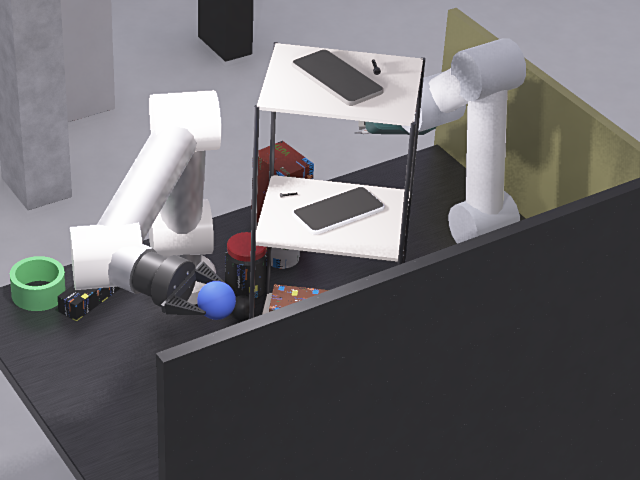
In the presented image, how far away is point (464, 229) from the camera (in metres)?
2.840

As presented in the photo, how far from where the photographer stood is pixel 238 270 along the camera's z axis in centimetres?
280.6

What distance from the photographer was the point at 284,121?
4823 millimetres

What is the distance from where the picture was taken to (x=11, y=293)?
2.820 meters

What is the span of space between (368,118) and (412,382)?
1.312ft

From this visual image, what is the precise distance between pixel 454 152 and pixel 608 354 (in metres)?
0.793

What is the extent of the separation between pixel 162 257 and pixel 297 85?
0.336 m

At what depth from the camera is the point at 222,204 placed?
4.469 metres

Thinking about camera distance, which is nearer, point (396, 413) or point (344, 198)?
point (396, 413)

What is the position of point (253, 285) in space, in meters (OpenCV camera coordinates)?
(-0.108, 0.074, 2.604)

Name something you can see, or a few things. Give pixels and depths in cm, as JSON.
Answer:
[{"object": "phone", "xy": [337, 77], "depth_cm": 246.1}]

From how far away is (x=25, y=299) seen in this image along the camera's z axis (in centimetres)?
278.7

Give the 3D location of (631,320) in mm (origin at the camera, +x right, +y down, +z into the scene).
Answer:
(493, 127, 2536)

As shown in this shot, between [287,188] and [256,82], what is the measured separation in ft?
7.731

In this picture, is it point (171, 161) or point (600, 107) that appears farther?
point (600, 107)

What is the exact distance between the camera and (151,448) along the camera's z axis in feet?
8.344

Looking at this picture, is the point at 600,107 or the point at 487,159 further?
the point at 600,107

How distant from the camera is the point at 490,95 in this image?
106.40 inches
